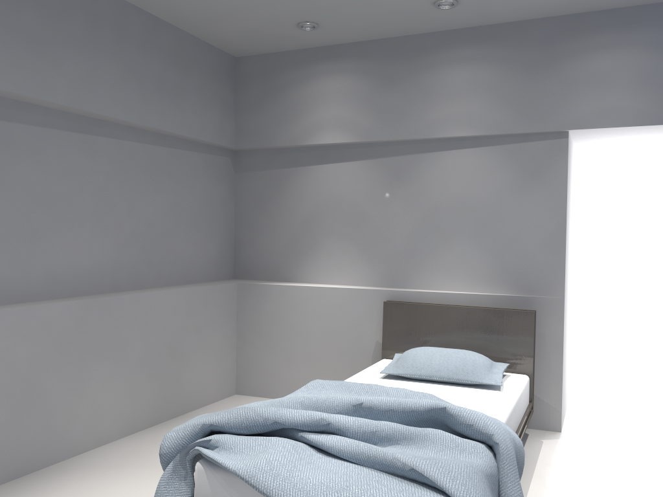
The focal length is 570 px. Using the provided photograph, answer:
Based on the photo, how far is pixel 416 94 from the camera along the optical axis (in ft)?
13.6

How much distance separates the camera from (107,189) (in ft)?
12.0

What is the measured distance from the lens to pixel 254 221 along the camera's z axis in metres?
4.84

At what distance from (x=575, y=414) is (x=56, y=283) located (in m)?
3.65

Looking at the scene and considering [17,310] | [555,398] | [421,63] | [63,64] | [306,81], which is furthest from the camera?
[306,81]

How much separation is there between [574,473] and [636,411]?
4.88ft

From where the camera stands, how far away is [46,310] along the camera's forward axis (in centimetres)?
313

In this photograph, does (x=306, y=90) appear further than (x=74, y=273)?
Yes

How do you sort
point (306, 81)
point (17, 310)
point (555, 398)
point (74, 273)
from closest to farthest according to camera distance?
point (17, 310) → point (74, 273) → point (555, 398) → point (306, 81)

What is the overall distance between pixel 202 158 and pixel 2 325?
2.05 m

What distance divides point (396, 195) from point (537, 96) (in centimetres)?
117

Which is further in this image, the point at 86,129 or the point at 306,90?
the point at 306,90

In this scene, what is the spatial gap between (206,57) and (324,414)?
311 centimetres

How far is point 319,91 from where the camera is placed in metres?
4.45

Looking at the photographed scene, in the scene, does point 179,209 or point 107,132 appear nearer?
point 107,132

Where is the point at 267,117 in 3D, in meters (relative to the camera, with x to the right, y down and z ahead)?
(-0.52, -1.06, 4.64)

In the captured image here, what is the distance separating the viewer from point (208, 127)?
442 centimetres

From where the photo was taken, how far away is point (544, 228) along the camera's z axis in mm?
3846

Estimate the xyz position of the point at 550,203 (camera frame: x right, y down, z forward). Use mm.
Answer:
(1460, -300, 3825)

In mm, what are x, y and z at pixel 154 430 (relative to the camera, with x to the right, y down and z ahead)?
(-1158, 1192, 3754)

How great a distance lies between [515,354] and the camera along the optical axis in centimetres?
372

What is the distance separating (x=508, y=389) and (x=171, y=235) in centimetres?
254

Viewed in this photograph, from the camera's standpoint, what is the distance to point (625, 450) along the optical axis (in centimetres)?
353
